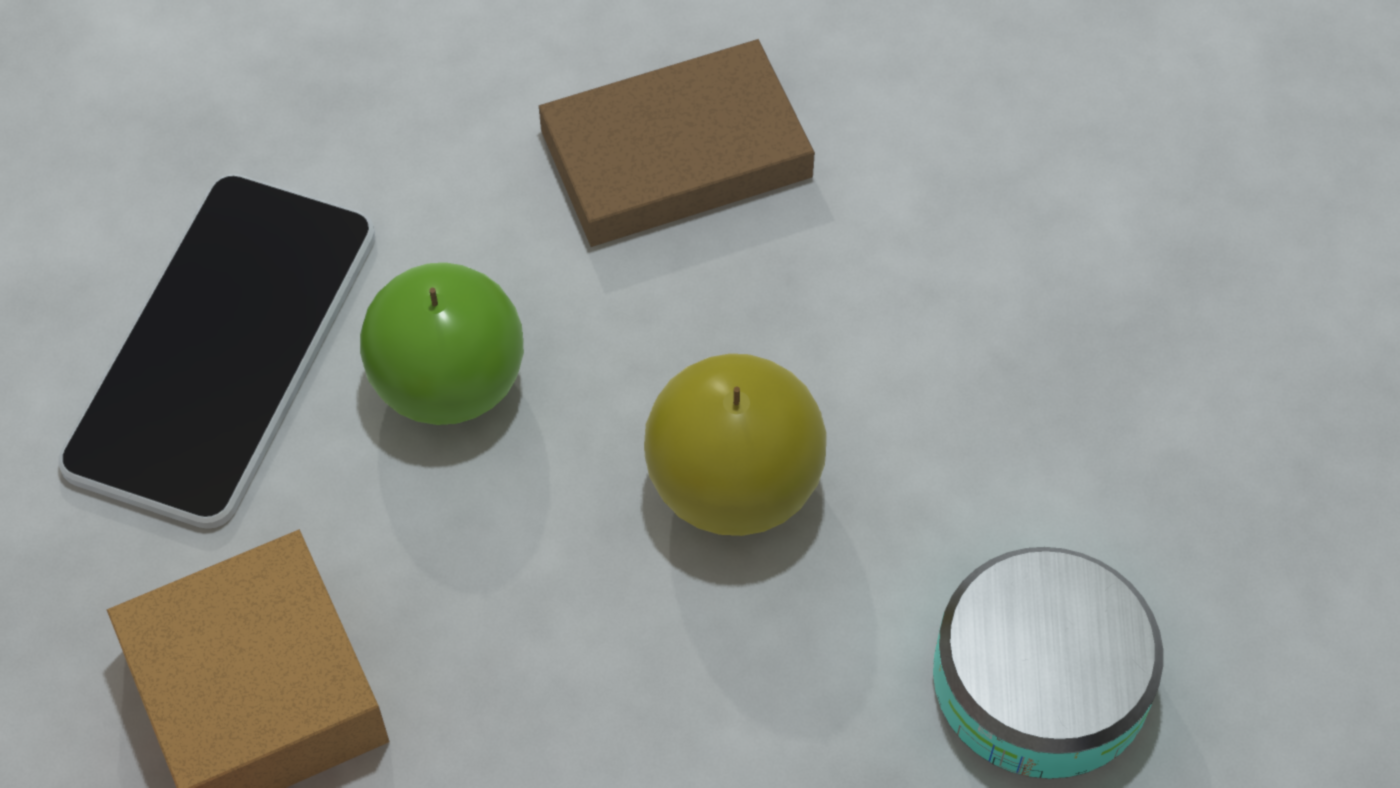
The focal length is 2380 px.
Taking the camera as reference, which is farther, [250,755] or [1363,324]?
[1363,324]

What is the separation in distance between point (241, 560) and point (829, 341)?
263mm

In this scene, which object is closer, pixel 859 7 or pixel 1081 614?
pixel 1081 614

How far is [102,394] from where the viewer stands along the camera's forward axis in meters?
0.986

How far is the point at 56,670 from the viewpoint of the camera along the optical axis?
93.3 centimetres

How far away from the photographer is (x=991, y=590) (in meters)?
0.912

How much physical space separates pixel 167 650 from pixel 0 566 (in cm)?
10.2

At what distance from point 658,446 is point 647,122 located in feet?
0.591

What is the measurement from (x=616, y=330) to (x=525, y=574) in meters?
0.119

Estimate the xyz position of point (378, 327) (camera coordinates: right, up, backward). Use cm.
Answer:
(-12.8, 2.6, -94.9)

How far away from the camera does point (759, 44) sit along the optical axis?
106.2cm

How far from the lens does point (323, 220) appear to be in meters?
1.029

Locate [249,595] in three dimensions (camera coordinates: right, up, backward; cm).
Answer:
(-17.2, -7.7, -90.9)

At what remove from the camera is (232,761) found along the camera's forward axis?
875mm

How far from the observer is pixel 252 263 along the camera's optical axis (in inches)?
40.08

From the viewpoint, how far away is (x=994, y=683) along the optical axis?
89.3 cm
